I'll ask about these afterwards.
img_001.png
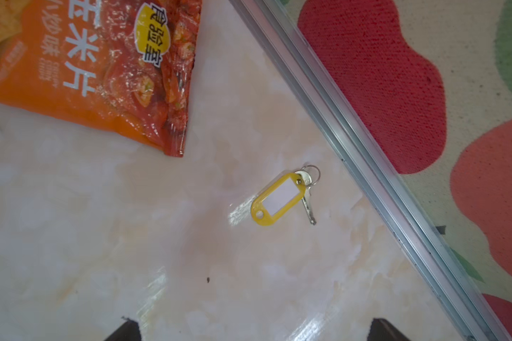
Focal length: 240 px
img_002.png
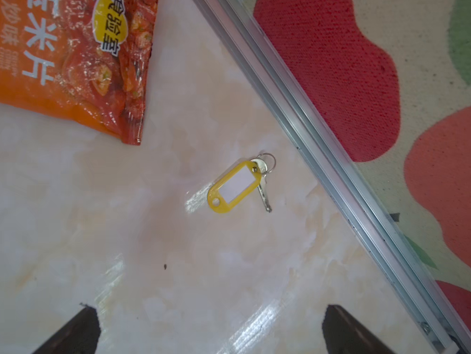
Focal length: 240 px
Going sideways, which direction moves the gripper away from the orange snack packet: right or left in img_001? Right.
